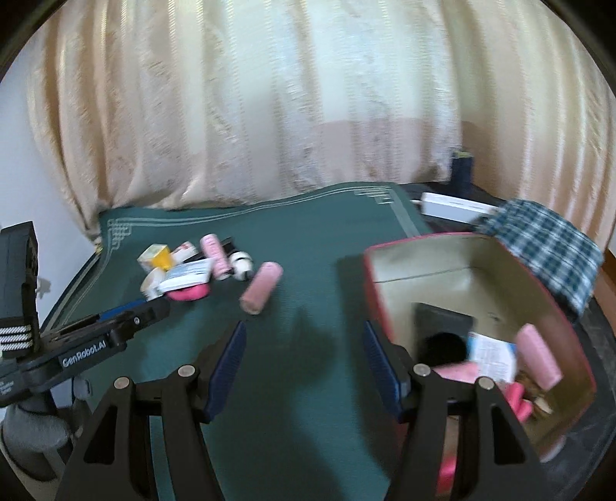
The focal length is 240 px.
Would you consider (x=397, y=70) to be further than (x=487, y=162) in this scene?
No

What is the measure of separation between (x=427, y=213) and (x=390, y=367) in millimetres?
387

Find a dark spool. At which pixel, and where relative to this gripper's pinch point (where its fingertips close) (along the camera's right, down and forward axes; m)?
(461, 170), offset (0.311, -0.221, 0.235)

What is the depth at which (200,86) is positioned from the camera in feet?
1.114

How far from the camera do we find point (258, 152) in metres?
0.426

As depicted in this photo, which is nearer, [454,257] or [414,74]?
[454,257]

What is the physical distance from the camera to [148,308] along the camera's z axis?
6.17 inches

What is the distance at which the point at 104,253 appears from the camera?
0.492 meters

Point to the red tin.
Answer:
(423, 262)

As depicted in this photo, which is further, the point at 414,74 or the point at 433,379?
the point at 414,74

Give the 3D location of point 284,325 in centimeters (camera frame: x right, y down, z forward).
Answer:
(-2.1, 6.8, 25.7)

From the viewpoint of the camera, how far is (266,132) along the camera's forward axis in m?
0.395

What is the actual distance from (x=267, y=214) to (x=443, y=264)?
1.148 feet

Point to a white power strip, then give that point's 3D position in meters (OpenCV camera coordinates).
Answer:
(454, 204), at (0.274, -0.106, 0.355)

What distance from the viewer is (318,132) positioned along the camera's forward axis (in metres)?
0.425

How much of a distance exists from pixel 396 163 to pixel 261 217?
33.0 cm

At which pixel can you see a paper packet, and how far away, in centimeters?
[493,354], 14.8 centimeters

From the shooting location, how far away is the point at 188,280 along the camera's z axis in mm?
279

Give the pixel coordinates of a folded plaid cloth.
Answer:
(546, 250)

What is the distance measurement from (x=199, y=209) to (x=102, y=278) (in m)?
0.314

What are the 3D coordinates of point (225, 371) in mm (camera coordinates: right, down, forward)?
(-30, 42, 81)

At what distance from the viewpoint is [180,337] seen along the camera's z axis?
0.863ft
